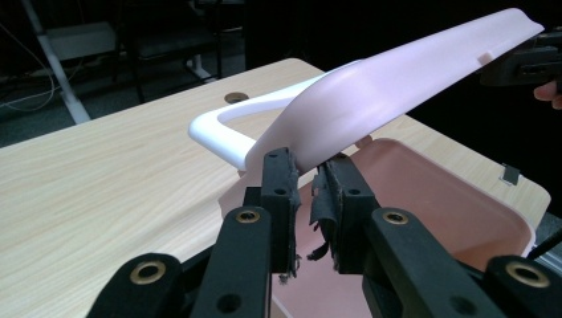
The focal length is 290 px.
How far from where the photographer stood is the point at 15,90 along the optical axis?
5.313 ft

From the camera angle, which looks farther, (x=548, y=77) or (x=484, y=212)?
(x=484, y=212)

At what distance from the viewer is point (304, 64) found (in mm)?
738

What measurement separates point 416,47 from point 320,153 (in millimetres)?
73

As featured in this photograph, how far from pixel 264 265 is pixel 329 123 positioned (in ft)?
0.19

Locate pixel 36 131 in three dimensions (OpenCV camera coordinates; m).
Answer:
(-1.196, -0.134, 1.395)

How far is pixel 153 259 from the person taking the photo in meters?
0.06

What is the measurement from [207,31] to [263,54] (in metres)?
0.29

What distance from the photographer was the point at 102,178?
15.88 inches

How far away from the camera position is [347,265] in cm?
8.0

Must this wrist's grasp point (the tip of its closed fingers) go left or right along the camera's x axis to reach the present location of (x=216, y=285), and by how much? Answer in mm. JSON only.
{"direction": "left", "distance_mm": 21}

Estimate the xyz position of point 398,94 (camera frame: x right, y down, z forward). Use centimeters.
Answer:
(4.2, -2.3, 10.4)

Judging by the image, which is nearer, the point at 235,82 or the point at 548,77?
the point at 548,77

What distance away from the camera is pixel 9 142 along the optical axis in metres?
1.33

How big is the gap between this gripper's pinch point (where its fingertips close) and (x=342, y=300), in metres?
0.25

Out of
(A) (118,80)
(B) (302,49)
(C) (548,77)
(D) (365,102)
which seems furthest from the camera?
(A) (118,80)

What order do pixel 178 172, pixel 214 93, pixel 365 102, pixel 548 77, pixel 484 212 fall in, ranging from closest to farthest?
1. pixel 365 102
2. pixel 548 77
3. pixel 484 212
4. pixel 178 172
5. pixel 214 93

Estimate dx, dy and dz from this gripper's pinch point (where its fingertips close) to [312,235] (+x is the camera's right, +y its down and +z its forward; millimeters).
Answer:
(28, 85, 237)

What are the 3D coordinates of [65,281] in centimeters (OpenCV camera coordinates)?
(-22.5, 12.8, 29.8)

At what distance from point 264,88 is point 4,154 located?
45.1 centimetres

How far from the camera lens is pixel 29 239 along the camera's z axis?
1.077 ft

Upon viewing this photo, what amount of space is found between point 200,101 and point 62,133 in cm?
23.4

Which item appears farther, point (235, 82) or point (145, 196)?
point (235, 82)

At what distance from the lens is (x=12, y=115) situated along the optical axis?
57.68 inches

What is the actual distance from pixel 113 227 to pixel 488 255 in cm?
40.9

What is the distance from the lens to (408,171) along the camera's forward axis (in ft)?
1.04

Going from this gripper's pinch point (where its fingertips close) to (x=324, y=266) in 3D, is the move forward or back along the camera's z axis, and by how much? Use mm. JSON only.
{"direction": "forward", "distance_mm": 220}
